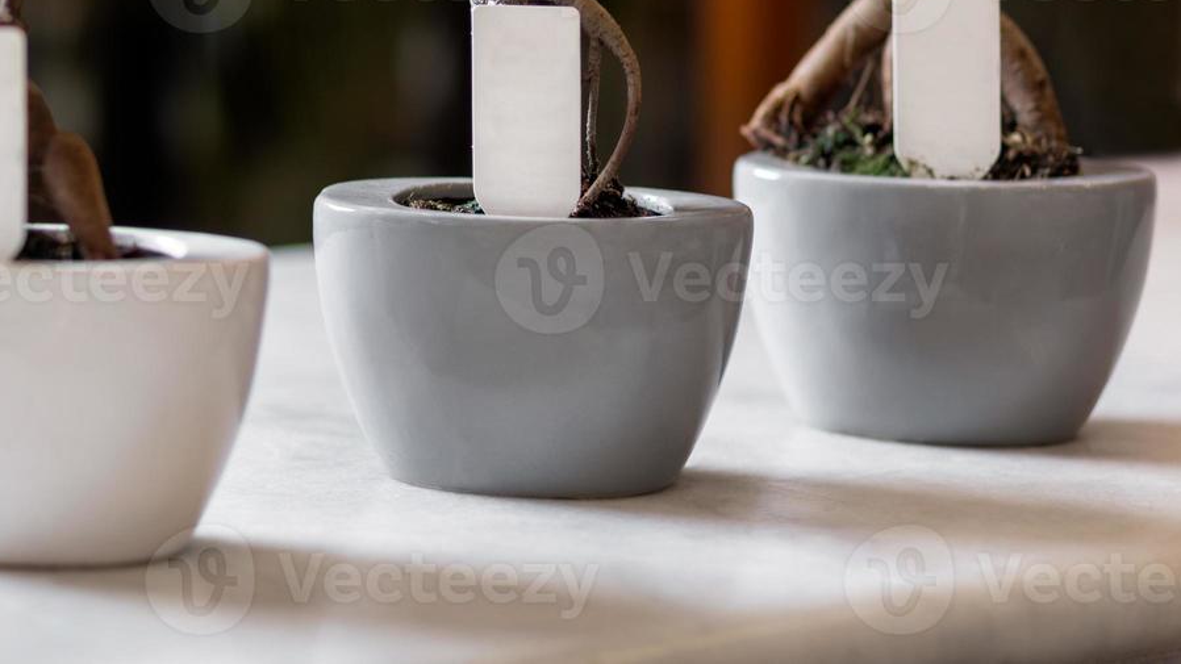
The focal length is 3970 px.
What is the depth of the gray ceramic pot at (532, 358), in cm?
115.3
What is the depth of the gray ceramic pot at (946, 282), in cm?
123.8
